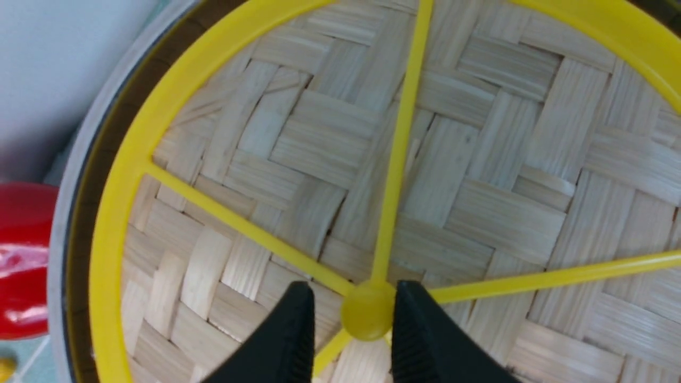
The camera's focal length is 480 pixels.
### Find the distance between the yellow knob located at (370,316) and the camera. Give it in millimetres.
117

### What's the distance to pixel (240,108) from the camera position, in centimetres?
13.4

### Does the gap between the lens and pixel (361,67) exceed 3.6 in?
Yes

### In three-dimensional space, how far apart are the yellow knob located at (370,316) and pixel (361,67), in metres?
0.064

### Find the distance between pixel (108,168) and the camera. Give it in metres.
0.141

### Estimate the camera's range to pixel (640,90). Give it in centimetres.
11.5

